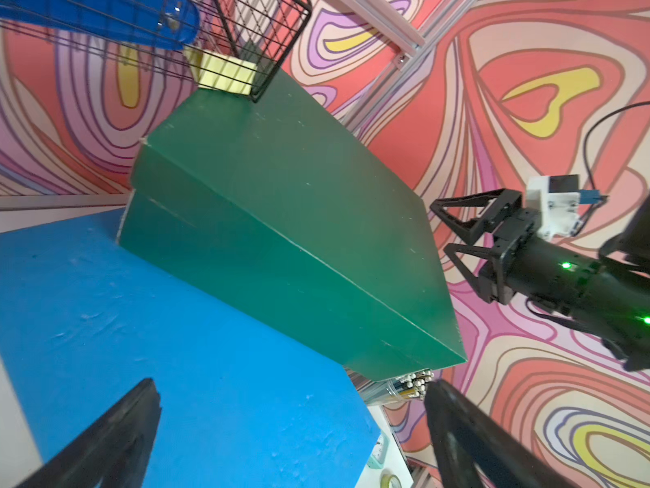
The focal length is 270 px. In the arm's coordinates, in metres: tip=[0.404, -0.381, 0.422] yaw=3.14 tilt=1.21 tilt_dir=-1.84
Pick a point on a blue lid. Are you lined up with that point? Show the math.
Blue lid: pixel (150, 330)
Going straight down, the gripper lands at: (160, 432)
Offset right in the picture ~ -0.027 m
Offset up in the picture ~ 0.066 m
Picture right, in the arm's axes = (cos(yaw), sin(yaw)) = (cos(3.14), sin(3.14)) = (-1.000, 0.002)
Picture up, in the arm's axes = (-sin(yaw), cos(yaw)) = (-0.002, -1.000)
Move = offset right * picture right + offset up * picture up = -0.027 * (-1.000, 0.002) + 0.066 * (-0.002, -1.000) = (0.027, -0.066) m
New position = tip + move = (0.404, -0.381) + (0.027, -0.066) = (0.431, -0.447) m
Distance to move = sqrt(0.027**2 + (-0.066)**2) = 0.071 m
Lined up (within 0.02 m)? 0.071 >= 0.02, so no
